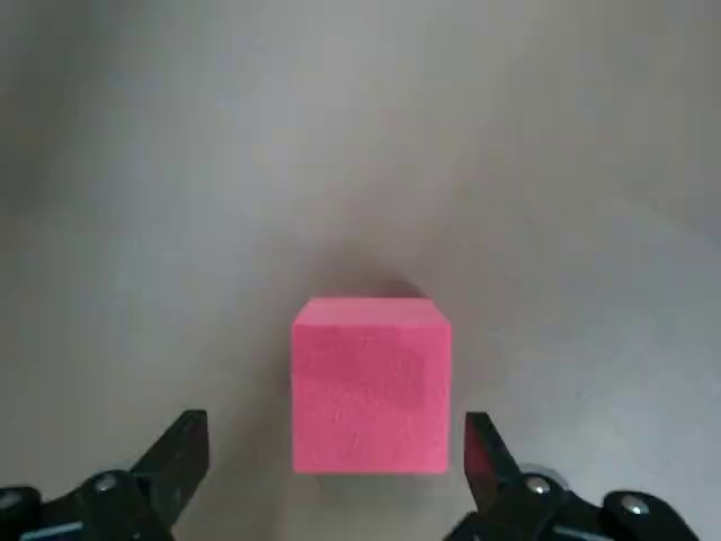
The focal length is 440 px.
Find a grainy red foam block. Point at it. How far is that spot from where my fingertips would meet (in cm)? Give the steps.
Where the fingertips would meet: pixel (339, 418), depth ≈ 15.6 cm
Grainy red foam block: pixel (372, 357), depth ≈ 15.2 cm
Ahead = object depth - fingertip depth = 15.2 - 15.6 = -0.4 cm
Right of the fingertips ≈ 1.2 cm
Down from the fingertips ≈ -2.2 cm
Straight-line distance = sqrt(ahead^2 + right^2 + down^2) = sqrt((-0.4)^2 + 1.2^2 + (-2.2)^2) = 2.5 cm
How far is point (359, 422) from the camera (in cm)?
15.4
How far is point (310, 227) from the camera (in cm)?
21.5
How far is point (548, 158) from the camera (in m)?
0.21
